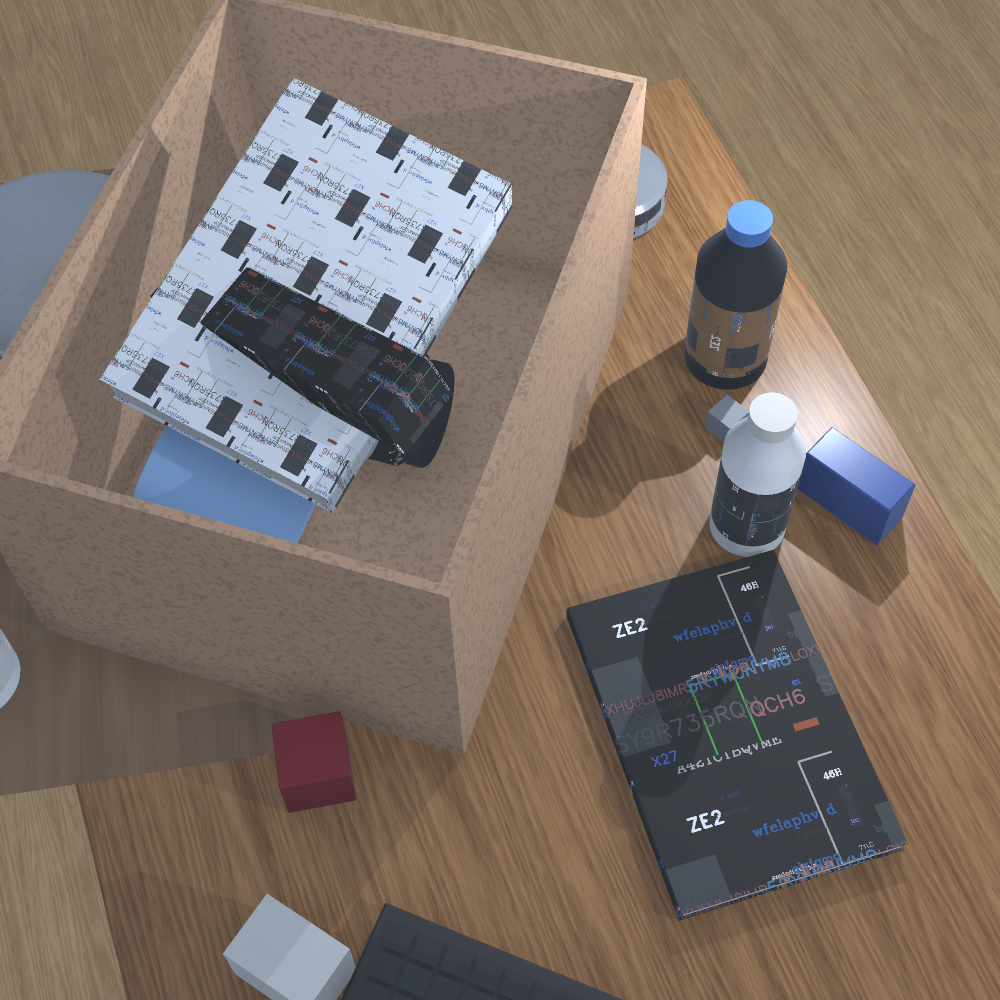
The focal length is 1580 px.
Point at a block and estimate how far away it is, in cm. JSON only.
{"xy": [289, 955], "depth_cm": 91.1}
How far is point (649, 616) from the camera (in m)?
1.057
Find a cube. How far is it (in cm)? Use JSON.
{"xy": [724, 416], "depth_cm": 113.0}
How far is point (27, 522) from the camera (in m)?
0.927
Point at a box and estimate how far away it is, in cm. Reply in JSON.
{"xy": [330, 359], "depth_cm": 90.9}
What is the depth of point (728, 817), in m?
0.984
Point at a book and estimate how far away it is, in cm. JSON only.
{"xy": [732, 734], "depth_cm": 101.3}
